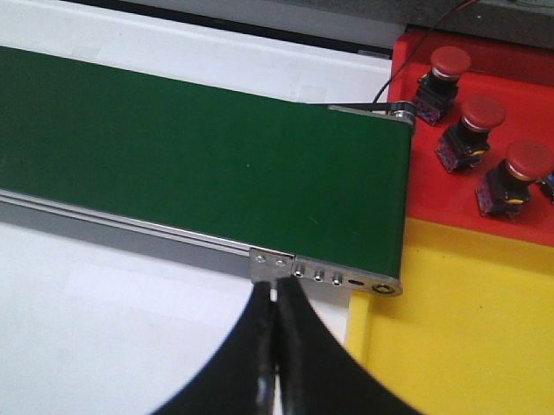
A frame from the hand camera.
Q1. distance from camera to the point at [142, 392]?
A1. 13.1 inches

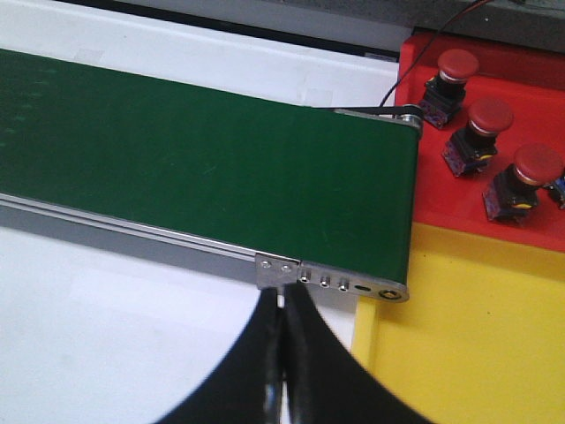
Q2. distance from camera to the point at [104, 14]?
A2. 22.3 inches

